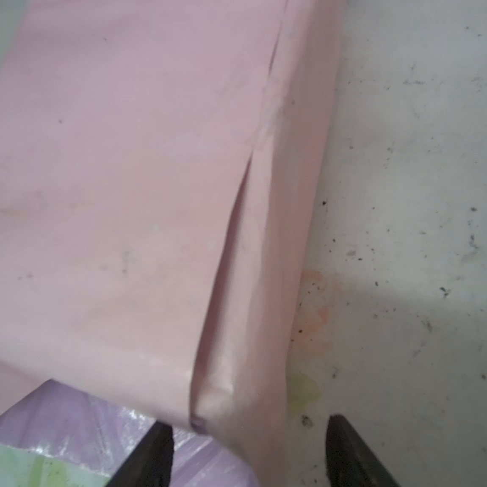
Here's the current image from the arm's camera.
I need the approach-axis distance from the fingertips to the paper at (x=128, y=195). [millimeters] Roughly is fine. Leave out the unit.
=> 28
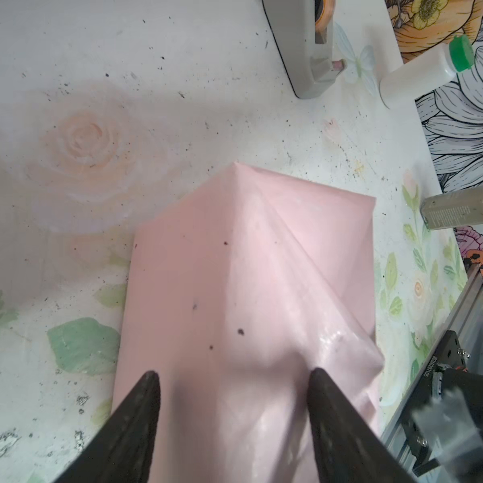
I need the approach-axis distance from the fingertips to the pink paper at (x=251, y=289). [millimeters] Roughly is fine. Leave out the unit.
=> 7
